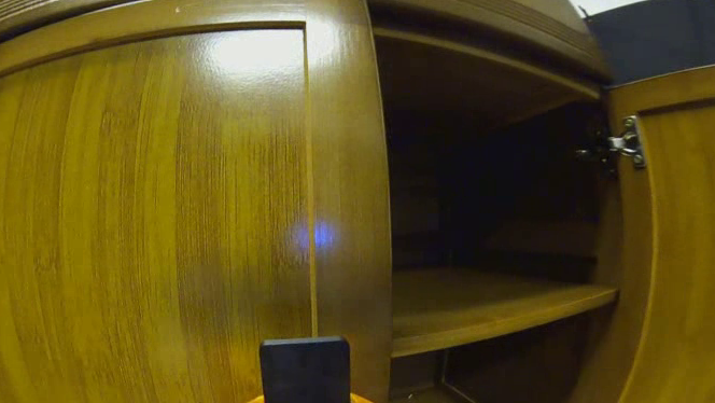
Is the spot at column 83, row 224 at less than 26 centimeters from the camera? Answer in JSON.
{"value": true}
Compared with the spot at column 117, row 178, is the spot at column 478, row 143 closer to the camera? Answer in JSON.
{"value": false}
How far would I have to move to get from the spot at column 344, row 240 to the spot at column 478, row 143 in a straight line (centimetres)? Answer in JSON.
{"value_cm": 38.7}
